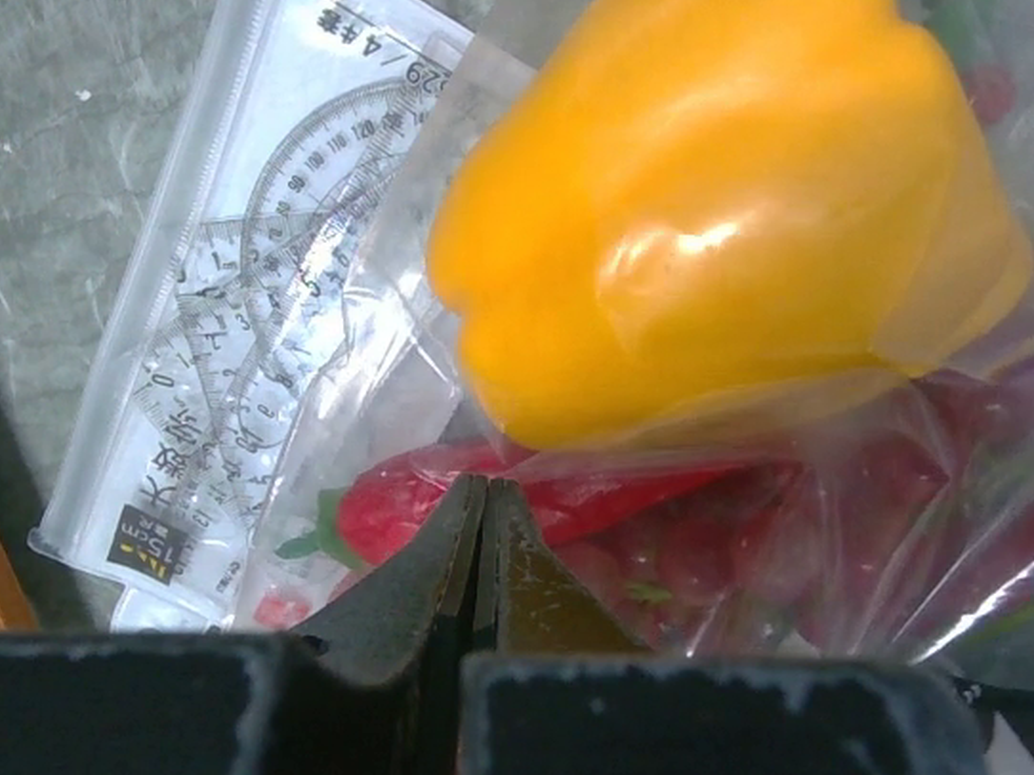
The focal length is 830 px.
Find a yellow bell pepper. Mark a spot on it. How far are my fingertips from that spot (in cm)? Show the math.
Where the fingertips would meet: pixel (490, 489), depth ≈ 14.9 cm
Yellow bell pepper: pixel (731, 245), depth ≈ 10.0 cm
Forward = object depth - fingertip depth = 10.0 - 14.9 = -4.9 cm
Right of the fingertips ≈ 3.1 cm
Down from the fingertips ≈ -3.5 cm
Total distance = sqrt(forward^2 + right^2 + down^2) = sqrt((-4.9)^2 + 3.1^2 + (-3.5)^2) = 6.8 cm
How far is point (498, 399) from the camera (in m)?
0.122
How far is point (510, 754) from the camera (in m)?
0.031
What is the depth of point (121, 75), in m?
0.174
